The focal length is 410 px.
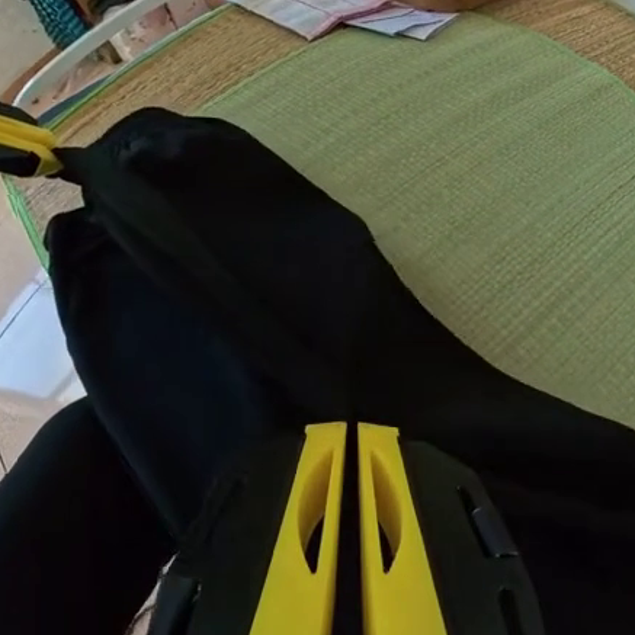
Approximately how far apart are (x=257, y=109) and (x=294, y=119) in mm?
60

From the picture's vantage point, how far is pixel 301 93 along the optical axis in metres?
0.512

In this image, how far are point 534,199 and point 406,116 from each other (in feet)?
0.583

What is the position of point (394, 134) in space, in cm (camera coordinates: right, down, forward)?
(8.2, -21.2, 45.0)

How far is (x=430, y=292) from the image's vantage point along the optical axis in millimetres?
360

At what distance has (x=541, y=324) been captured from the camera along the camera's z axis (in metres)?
0.327

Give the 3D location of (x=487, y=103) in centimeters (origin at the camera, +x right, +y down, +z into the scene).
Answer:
(19.3, -27.0, 44.9)

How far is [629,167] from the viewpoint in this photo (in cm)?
37.9

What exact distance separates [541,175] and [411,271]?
0.617ft

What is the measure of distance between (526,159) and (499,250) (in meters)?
0.132

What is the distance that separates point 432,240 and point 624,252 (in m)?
0.195

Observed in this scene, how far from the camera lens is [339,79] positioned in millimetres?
513

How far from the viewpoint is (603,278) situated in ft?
1.091

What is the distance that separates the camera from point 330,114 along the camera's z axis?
1.590 ft

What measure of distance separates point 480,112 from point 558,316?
0.270 metres

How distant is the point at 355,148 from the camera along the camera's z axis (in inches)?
17.74

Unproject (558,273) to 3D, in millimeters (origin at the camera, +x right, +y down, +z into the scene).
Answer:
(220, -52, 343)

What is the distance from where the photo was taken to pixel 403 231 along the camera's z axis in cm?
39.2
